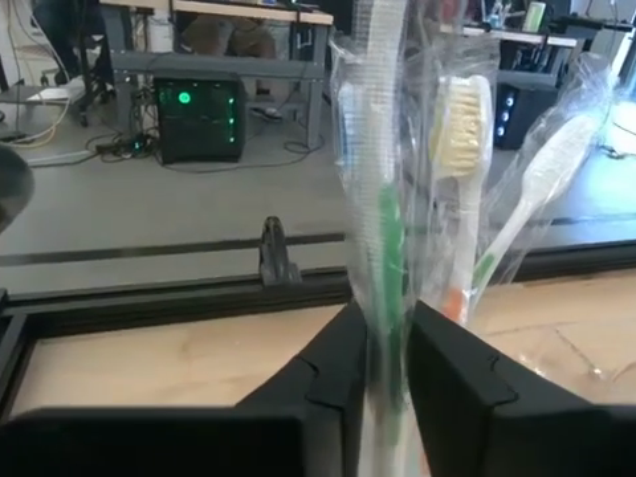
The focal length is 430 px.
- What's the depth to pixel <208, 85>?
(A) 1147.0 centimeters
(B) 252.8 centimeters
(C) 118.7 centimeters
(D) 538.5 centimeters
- (B) 252.8 centimeters
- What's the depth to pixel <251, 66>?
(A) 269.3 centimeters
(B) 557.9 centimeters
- (A) 269.3 centimeters
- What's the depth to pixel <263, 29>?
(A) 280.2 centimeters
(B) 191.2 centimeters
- (A) 280.2 centimeters
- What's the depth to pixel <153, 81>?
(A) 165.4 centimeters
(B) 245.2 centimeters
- (B) 245.2 centimeters
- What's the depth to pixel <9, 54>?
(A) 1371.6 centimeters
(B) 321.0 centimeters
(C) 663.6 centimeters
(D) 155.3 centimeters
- (B) 321.0 centimeters
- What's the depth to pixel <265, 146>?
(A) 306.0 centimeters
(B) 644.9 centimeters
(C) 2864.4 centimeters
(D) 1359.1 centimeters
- (A) 306.0 centimeters
